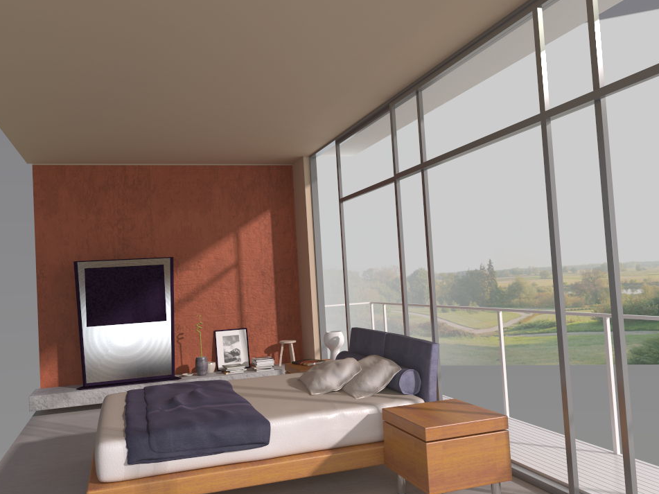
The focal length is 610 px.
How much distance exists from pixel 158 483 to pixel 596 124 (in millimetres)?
3318

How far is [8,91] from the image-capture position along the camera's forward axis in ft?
16.6

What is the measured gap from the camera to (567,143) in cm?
2316

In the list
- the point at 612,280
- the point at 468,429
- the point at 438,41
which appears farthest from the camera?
the point at 438,41

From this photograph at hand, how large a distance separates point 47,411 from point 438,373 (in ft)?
16.7

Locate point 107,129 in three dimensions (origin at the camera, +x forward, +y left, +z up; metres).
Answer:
(6.45, 2.34, 1.24)

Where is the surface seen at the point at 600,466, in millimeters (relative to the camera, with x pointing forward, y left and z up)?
(4192, -1842, -1494)

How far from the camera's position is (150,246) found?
27.3 feet

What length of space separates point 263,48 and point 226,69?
1.72 ft

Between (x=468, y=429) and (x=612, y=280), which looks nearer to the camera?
(x=612, y=280)

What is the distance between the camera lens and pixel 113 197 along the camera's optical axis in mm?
8220

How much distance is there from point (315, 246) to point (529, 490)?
493 centimetres

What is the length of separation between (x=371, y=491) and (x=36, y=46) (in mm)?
3800

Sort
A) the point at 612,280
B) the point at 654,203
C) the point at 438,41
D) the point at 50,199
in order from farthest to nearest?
1. the point at 654,203
2. the point at 50,199
3. the point at 438,41
4. the point at 612,280

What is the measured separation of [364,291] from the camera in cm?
2584

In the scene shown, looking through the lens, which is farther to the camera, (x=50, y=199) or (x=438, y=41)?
(x=50, y=199)

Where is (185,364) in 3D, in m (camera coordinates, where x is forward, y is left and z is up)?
(8.37, 1.97, -1.61)

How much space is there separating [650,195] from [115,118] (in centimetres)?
2105

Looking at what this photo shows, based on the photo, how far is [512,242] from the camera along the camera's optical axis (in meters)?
23.8

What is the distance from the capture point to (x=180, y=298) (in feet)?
27.6

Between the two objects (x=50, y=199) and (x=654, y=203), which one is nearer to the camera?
(x=50, y=199)

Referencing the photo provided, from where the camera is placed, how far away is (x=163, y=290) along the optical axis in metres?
7.95

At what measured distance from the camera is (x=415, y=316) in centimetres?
2505
